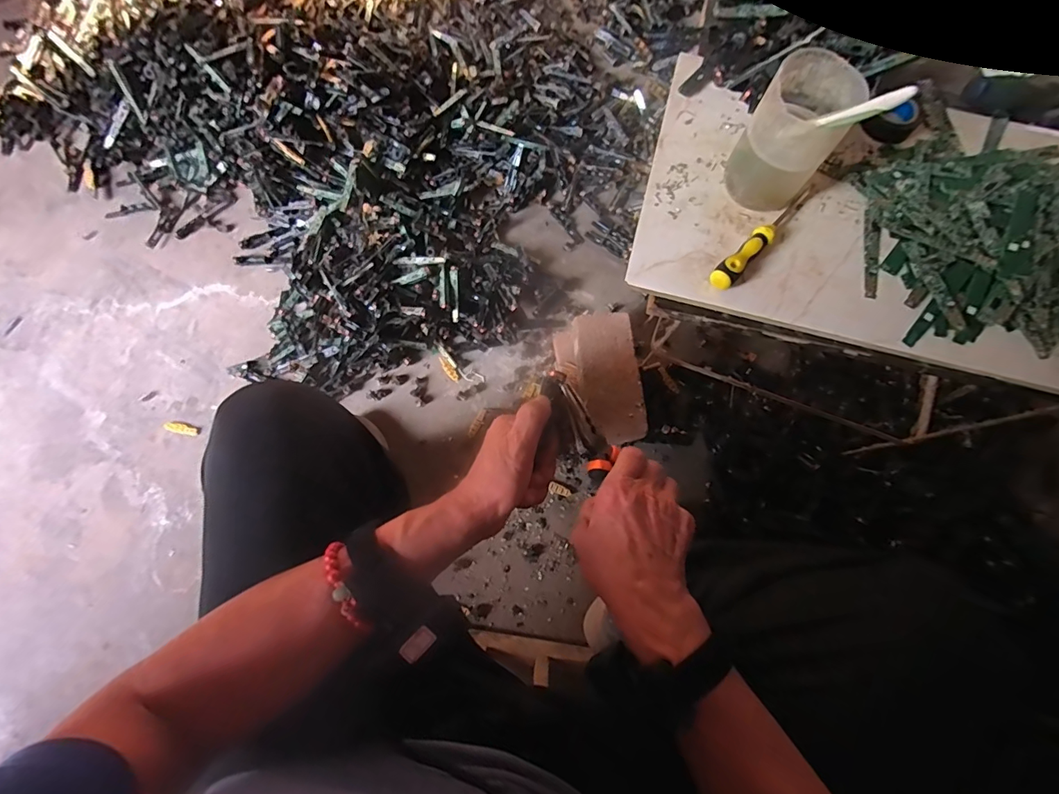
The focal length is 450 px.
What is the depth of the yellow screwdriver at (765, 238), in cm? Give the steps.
Opposite edges: (808, 188), (715, 288)
Real size across the view ≈ 12.7 cm
Size in the image = √((808 − 715)² + (288 − 188)²) = 137 px
Distance from the camera = focal length × real size ÷ size in the image = 450 × 12.7 ÷ 137 = 41.7 cm
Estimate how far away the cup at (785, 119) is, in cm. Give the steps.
Opposite edges: (841, 56), (747, 209)
Real size across the view ≈ 16.0 cm
Size in the image = √((841 − 747)² + (209 − 56)²) = 180 px
Distance from the camera = focal length × real size ÷ size in the image = 450 × 16.0 ÷ 180 = 40.0 cm
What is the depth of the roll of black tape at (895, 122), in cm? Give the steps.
Opposite edges: (862, 130), (920, 103)
Real size across the view ≈ 6.5 cm
Size in the image = √((920 − 862)² + (130 − 103)²) = 64 px
Distance from the camera = focal length × real size ÷ size in the image = 450 × 6.5 ÷ 64 = 45.7 cm
